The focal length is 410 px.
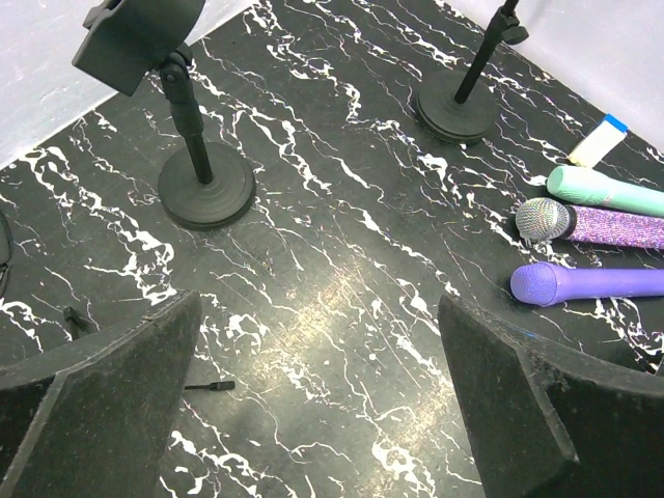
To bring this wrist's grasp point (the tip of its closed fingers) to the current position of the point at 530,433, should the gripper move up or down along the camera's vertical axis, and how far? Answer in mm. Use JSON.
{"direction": "down", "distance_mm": 20}

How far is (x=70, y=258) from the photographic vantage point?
428 mm

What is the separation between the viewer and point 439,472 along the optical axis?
0.40 m

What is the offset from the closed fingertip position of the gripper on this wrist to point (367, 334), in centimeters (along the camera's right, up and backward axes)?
(4.8, -7.0, -28.7)

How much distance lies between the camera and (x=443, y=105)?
0.54 m

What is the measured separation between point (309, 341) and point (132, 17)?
0.32 meters

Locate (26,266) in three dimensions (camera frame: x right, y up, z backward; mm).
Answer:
(-312, -14, -420)

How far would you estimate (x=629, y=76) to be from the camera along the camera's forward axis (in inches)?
22.42

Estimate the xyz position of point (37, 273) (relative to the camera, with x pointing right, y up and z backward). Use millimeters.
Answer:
(-298, -22, -419)

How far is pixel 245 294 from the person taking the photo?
43.6 cm

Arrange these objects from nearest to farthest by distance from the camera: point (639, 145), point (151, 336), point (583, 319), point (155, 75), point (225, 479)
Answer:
point (151, 336), point (225, 479), point (583, 319), point (155, 75), point (639, 145)

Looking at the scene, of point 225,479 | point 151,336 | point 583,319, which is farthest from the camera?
point 583,319

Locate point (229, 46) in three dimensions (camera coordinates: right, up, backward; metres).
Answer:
(-0.130, 0.284, -0.556)

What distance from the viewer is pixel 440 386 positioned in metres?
0.42

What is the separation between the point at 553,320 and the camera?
0.47 meters

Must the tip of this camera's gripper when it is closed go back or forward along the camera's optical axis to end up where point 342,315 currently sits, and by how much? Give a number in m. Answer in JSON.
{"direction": "forward", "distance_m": 0.291}

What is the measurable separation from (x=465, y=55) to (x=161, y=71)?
1.553 ft

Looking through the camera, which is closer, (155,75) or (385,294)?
(385,294)

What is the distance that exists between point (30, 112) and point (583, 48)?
28.69 inches

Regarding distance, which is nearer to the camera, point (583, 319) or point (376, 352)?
point (376, 352)

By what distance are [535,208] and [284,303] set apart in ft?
1.01

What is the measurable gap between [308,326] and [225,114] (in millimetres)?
288

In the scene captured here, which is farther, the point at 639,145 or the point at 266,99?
the point at 639,145

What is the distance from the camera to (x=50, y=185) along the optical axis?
1.492 ft

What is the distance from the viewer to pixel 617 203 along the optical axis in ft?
1.65

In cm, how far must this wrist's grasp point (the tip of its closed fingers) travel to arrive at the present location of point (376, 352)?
29.9

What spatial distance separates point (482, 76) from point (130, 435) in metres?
0.64
